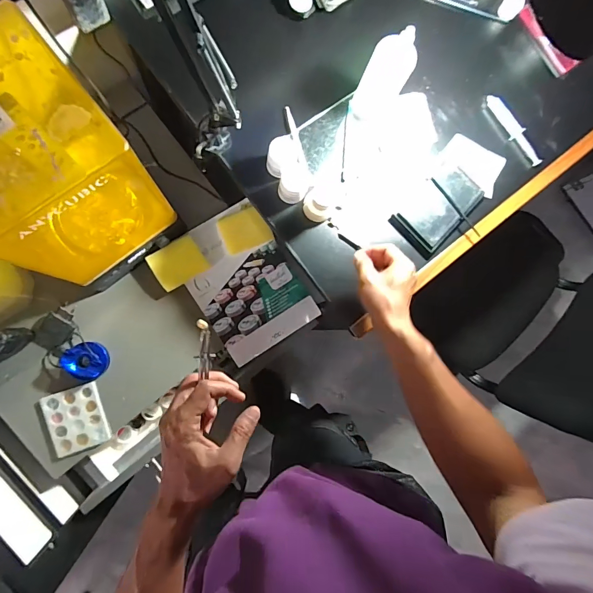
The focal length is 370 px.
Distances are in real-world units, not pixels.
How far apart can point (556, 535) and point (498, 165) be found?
0.58 meters

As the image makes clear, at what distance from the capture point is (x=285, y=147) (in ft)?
1.91

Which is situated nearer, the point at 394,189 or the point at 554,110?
the point at 394,189

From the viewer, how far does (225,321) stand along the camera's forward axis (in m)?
0.77

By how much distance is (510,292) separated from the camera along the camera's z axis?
3.484ft

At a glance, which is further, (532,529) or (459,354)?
(459,354)

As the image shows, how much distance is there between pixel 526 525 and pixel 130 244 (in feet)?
2.24

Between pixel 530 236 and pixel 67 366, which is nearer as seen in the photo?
pixel 67 366

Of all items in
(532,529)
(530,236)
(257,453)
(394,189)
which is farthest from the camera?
(257,453)

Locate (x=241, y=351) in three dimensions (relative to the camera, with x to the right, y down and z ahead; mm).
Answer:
(-116, 117, 773)

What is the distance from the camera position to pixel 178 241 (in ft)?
2.43

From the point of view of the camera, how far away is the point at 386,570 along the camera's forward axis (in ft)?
0.86

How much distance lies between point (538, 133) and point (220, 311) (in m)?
0.70

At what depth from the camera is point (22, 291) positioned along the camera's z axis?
68.7 centimetres

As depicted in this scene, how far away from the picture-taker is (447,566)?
255 millimetres

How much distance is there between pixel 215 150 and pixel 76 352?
1.482 feet

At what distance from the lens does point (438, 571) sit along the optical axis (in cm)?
25.1

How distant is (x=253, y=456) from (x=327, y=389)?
14.85 inches

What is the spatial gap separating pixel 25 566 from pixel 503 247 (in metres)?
1.27

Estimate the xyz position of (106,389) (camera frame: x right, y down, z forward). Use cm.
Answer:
(-37.9, 18.5, 73.1)

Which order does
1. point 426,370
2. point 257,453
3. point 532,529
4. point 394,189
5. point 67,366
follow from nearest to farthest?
1. point 532,529
2. point 426,370
3. point 394,189
4. point 67,366
5. point 257,453

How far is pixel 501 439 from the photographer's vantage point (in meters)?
0.41

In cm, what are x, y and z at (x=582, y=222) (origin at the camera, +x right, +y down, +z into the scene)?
(120.8, -31.4, 154.7)
